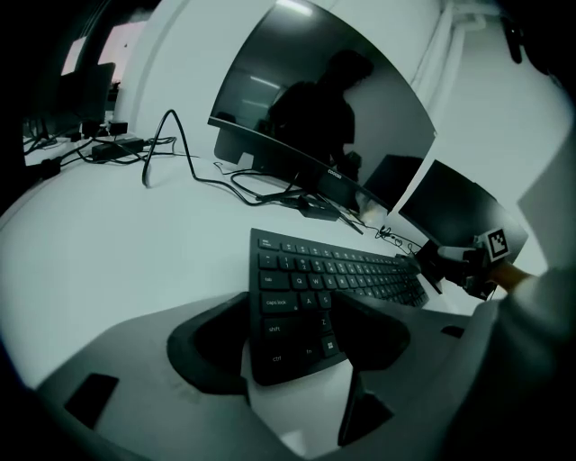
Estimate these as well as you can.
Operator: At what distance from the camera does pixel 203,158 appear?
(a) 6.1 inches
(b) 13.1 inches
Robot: (b) 13.1 inches
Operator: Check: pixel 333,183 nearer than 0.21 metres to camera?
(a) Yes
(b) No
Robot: (b) No
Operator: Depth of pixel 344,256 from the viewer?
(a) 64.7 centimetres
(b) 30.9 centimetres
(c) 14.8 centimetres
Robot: (c) 14.8 centimetres
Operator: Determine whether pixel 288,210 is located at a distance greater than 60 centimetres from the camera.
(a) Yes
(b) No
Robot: (b) No
